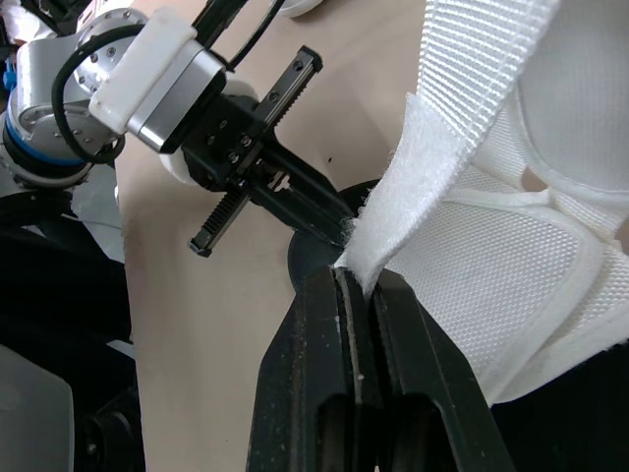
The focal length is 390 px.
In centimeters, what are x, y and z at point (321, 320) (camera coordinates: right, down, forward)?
(0.1, 1.4, 6.6)

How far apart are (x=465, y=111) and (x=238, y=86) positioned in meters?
0.159

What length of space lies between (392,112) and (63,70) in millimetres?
178

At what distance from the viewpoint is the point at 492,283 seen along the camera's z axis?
0.464 feet

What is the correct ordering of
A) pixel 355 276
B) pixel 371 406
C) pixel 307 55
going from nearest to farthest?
pixel 371 406 < pixel 355 276 < pixel 307 55

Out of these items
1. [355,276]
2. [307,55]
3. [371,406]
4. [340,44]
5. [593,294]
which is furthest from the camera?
[340,44]

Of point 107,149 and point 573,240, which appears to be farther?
point 107,149

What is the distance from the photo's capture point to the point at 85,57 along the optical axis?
0.186m

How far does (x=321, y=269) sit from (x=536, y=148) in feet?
0.449

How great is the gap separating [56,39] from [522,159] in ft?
0.870

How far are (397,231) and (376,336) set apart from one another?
20mm

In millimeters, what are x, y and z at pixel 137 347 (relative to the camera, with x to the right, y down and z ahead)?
(-128, 80, 275)

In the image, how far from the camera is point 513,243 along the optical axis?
0.144m

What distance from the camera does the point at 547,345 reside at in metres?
0.125

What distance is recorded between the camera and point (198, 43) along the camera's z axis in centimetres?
14.4

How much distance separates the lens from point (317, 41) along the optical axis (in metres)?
0.303

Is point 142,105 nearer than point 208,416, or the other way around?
point 142,105

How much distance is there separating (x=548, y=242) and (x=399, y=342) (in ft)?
0.342

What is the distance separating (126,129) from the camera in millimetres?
146

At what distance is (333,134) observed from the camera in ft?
0.826

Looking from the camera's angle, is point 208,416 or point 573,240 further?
point 208,416

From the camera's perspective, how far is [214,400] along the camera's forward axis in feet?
0.719

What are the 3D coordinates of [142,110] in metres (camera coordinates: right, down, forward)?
(-0.065, -0.047, 0.143)
